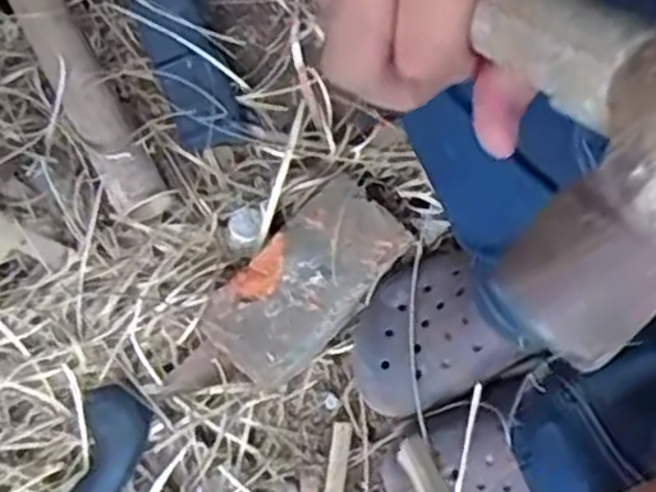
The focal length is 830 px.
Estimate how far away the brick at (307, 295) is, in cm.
66.2
